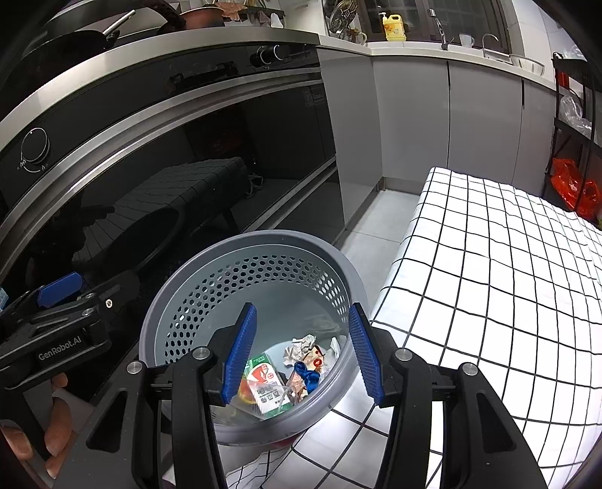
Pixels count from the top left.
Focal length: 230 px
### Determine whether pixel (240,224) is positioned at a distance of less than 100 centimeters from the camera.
Yes

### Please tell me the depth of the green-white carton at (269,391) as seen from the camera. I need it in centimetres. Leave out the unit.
32

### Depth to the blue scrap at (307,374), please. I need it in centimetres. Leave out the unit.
35

